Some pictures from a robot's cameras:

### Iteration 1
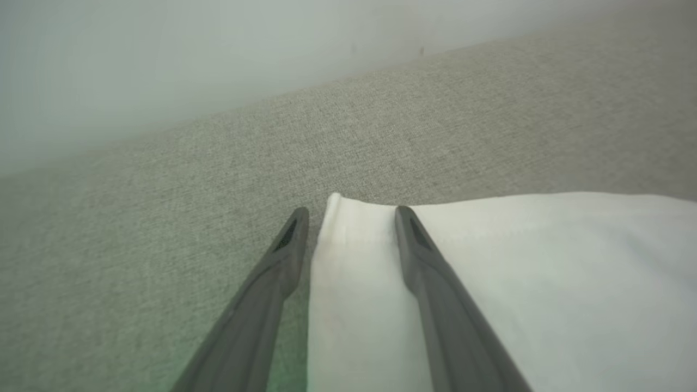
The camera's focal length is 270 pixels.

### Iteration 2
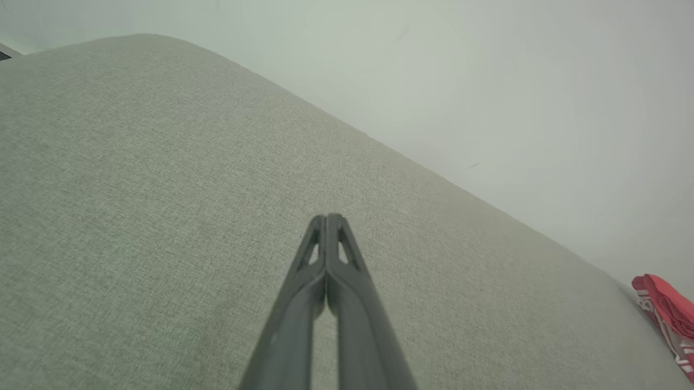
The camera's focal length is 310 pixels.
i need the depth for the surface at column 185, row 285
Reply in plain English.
Somewhere near 6.9 inches.
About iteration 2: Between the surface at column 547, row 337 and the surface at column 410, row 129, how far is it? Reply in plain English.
Estimated: 17.9 inches.
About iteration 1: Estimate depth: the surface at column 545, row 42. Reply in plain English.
That's 6.9 inches.
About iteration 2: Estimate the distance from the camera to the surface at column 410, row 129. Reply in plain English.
Approximately 26.1 inches.
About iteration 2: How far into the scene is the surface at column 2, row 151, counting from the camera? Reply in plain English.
Approximately 7.0 inches.
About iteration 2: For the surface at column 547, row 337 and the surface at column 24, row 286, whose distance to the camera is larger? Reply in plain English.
The surface at column 547, row 337 is farther.
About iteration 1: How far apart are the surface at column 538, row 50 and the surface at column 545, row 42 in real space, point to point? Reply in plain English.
Around 0.5 inches, point to point.
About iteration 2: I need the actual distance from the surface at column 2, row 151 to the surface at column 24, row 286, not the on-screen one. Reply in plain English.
Approximately 4.3 inches.
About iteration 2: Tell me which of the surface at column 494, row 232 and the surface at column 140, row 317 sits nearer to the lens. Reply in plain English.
The surface at column 140, row 317 is closest.
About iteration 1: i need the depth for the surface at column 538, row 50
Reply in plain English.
Depth: 6.7 inches.
